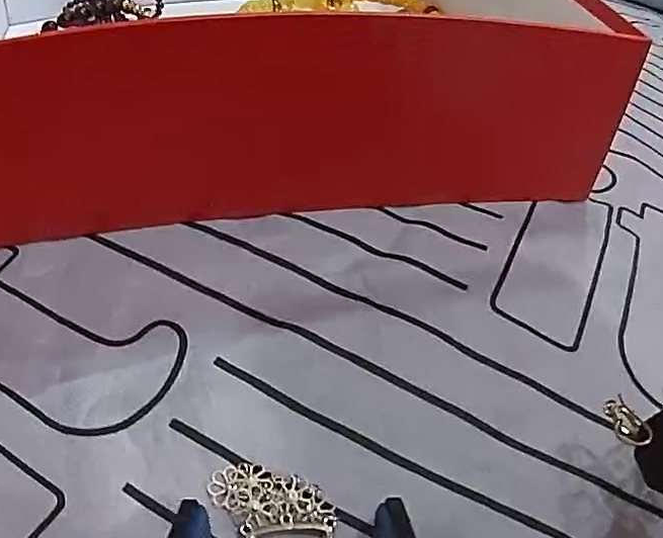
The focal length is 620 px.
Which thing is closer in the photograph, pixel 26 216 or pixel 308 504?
pixel 308 504

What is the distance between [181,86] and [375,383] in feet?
0.286

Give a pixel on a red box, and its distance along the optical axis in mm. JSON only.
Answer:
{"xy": [227, 132], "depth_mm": 160}

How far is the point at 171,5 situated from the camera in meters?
0.294

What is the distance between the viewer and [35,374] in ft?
0.457

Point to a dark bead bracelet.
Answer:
(105, 6)

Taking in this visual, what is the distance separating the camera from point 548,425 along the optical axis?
147 millimetres

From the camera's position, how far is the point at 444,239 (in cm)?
18.7

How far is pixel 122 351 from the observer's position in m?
0.147

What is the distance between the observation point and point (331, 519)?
124mm

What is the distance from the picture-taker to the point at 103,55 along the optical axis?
13.4 cm

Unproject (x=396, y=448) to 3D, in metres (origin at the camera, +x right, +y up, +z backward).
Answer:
(0.015, -0.041, -0.138)

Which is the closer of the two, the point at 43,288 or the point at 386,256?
the point at 43,288

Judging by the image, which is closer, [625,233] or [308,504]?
[308,504]

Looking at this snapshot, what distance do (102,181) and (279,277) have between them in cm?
5.6

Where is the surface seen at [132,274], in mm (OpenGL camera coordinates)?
(-54, -1, -164)

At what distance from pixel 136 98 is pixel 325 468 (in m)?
0.099

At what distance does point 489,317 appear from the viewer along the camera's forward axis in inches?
6.63

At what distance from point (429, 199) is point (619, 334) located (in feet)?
0.236
